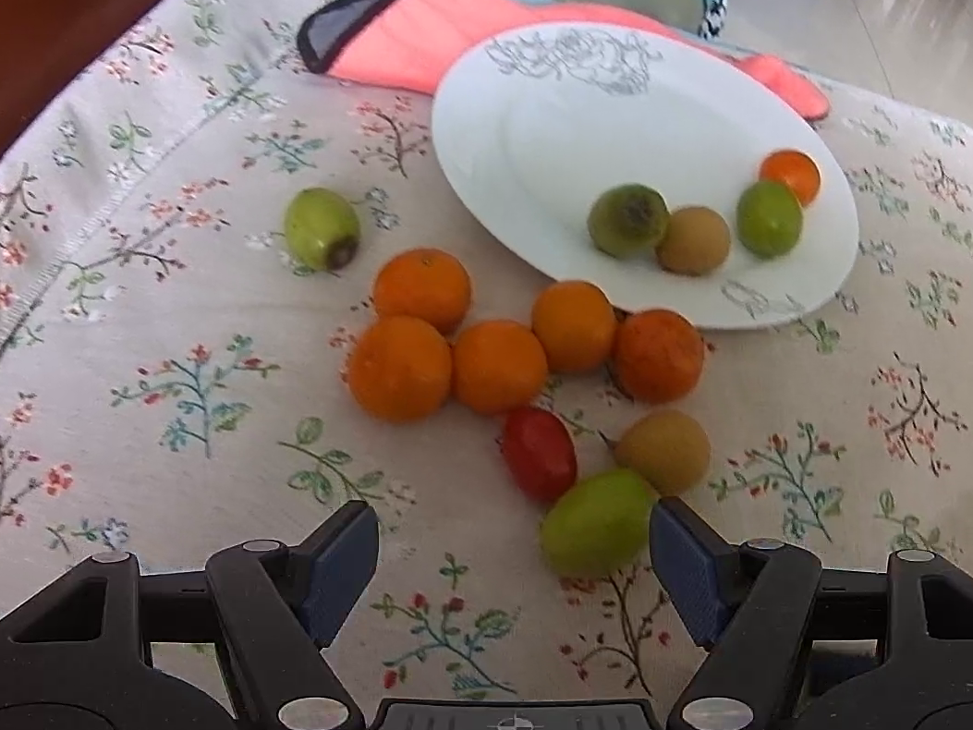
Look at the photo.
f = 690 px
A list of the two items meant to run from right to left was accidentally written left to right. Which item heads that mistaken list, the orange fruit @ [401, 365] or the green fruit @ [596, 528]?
the orange fruit
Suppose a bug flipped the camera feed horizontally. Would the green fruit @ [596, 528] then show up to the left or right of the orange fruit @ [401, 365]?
left
